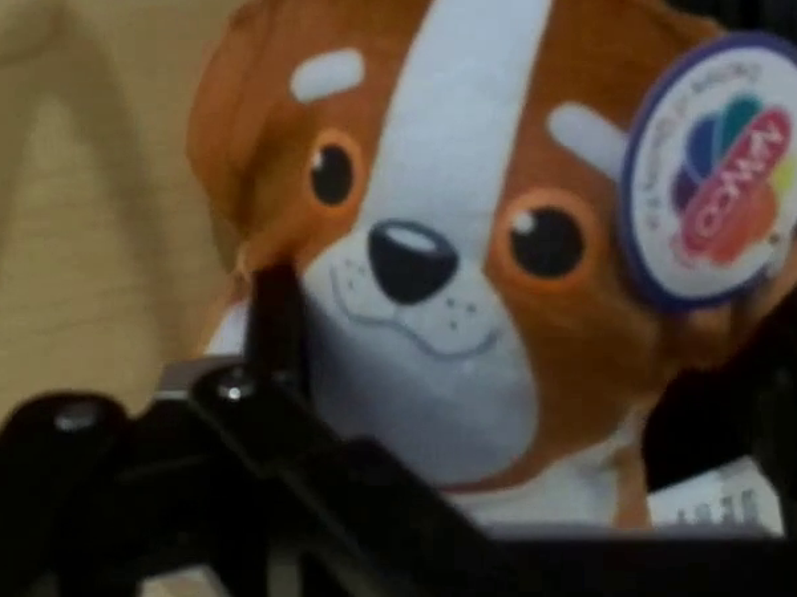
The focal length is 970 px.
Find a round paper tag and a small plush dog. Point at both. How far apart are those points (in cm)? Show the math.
Round paper tag: pixel (731, 125), depth ≈ 12.7 cm
Small plush dog: pixel (441, 63), depth ≈ 13.8 cm
Offset in the image plane ≈ 3.8 cm
Depth offset = 13.8 − 12.7 = 1.1 cm
Straight-line distance = √(offset in the image plane² + depth offset²) = √(3.8² + 1.1²) = 4.0 cm
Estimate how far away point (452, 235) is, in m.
0.135
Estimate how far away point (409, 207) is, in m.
0.137
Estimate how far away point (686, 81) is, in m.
0.124
